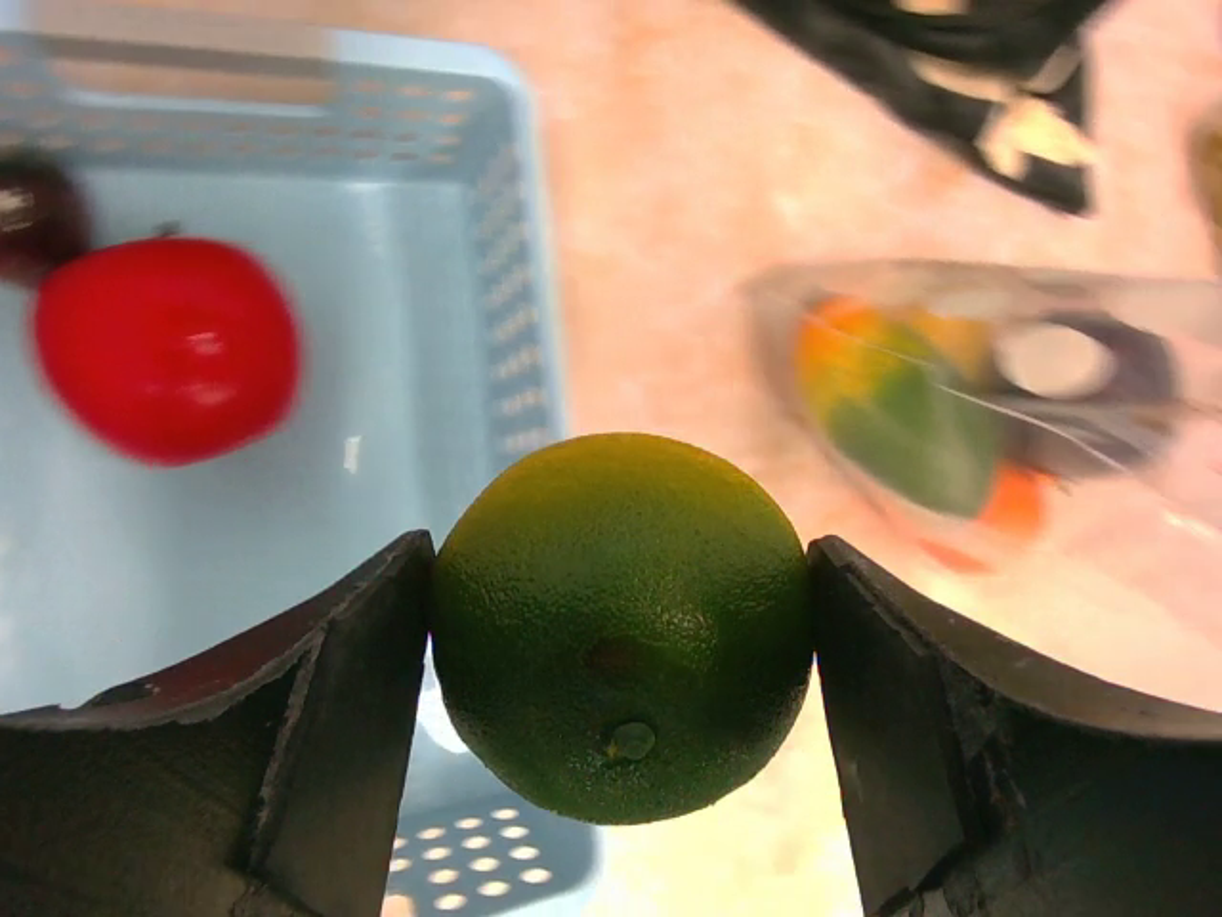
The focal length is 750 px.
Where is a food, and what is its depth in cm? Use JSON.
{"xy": [625, 616], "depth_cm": 11.2}
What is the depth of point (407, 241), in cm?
31.6
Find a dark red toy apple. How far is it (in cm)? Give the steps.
Position in the image: (167, 344)
Endpoints: (134, 242), (206, 458)
Size in pixels = sqrt((206 - 134)^2 + (458 - 242)^2) = 228 px
True size: about 6.9 cm
Distance = focal length * true size / size in pixels = 750 * 6.9 / 228 = 22.7 cm
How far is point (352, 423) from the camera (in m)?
0.305
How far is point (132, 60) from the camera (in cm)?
21.9
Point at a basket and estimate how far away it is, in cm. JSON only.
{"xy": [371, 163], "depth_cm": 29.7}
